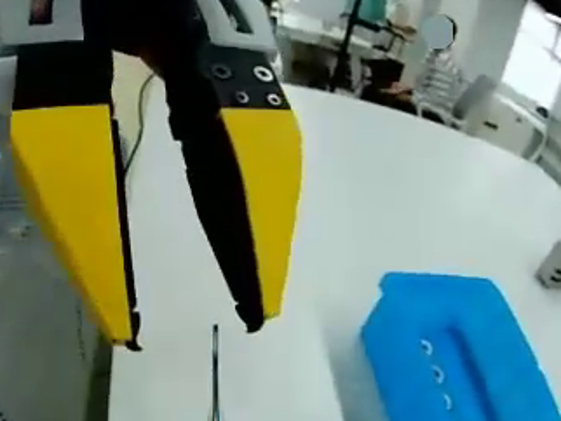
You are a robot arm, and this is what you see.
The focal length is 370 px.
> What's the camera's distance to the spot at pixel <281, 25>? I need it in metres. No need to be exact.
1.91 m
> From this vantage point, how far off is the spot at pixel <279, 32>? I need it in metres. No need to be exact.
1.89 m
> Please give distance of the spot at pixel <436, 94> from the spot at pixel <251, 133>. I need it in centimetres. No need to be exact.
222 cm
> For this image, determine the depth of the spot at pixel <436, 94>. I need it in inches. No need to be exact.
78 in
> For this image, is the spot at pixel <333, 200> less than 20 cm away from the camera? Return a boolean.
false
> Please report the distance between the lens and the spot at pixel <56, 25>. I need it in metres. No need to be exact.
0.07 m
